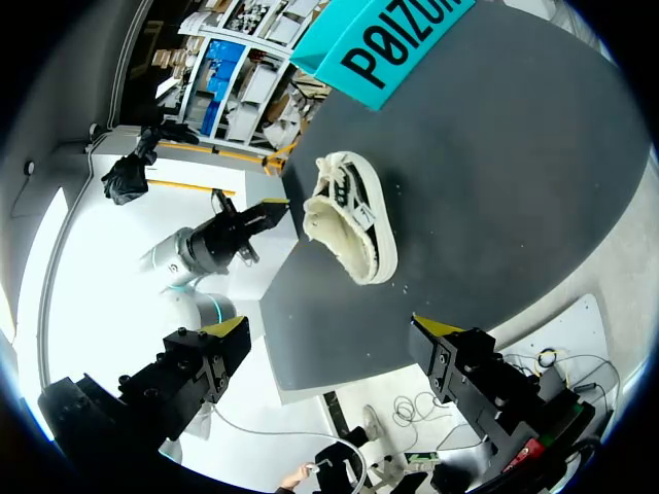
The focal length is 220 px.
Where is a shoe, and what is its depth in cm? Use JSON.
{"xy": [346, 218], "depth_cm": 30.2}
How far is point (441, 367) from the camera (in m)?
0.071
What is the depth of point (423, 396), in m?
0.934
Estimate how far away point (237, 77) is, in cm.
172.7
